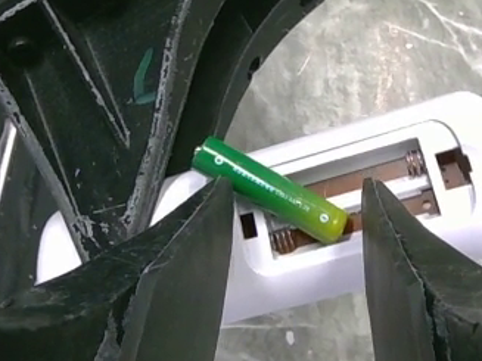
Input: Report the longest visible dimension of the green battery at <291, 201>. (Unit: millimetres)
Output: close to 44 mm
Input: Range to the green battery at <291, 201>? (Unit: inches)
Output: Estimated at 5.9 in.
